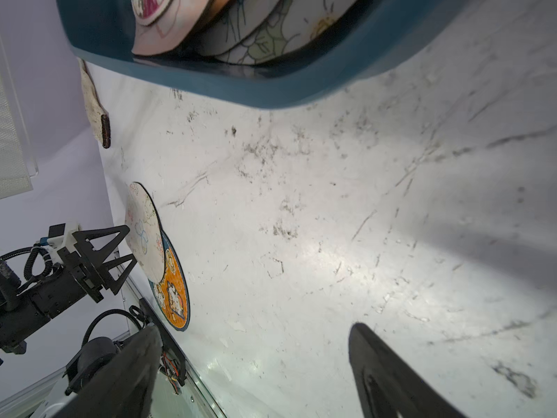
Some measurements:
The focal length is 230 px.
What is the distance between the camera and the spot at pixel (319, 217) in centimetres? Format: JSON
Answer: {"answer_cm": 15.8}
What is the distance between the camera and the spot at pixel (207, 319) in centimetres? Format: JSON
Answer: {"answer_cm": 30.4}
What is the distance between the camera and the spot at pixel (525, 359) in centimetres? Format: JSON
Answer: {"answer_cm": 11.0}
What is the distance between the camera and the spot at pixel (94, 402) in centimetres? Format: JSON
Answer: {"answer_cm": 5.6}
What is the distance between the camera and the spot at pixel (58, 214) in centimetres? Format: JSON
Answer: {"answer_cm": 51.7}
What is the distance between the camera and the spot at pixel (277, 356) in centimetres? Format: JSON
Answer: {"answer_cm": 22.1}
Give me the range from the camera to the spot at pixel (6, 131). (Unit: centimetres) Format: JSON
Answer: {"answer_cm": 34.2}
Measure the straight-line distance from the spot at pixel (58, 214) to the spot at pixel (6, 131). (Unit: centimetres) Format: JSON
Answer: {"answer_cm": 23.4}
